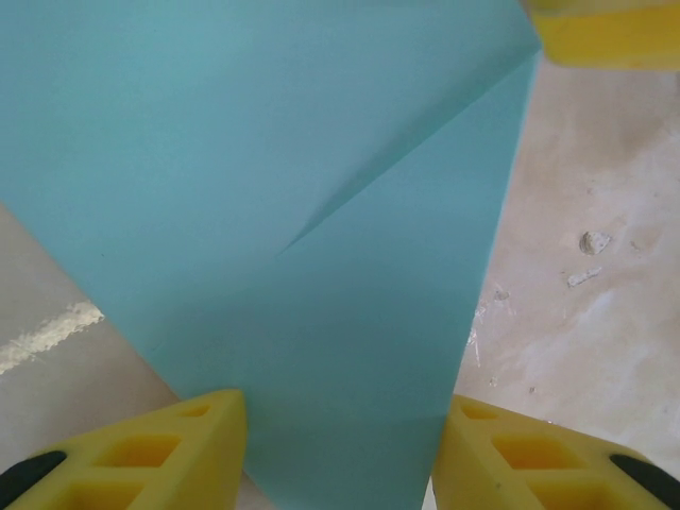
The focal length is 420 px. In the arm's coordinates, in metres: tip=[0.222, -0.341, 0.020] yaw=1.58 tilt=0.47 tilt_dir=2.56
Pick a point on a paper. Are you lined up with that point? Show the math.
Paper: pixel (268, 181)
Spot straight below the gripper: (336, 411)
Error right in the image ~ -0.015 m
Error up in the image ~ 0.051 m
Image right, in the arm's axes = (cos(yaw), sin(yaw)) = (cos(1.58), sin(1.58)) = (-0.009, 1.000)
Image up, in the arm's axes = (-sin(yaw), cos(yaw)) = (-1.000, -0.009)
Move = error right * image right + error up * image up = -0.015 * (-0.009, 1.000) + 0.051 * (-1.000, -0.009) = (-0.051, -0.015) m
New position = tip + move = (0.222, -0.341) + (-0.051, -0.015) = (0.171, -0.356) m
Length of the move = sqrt((-0.051)**2 + (-0.015)**2) = 0.053 m
Lined up (within 0.02 m)? 0.053 >= 0.02, so no
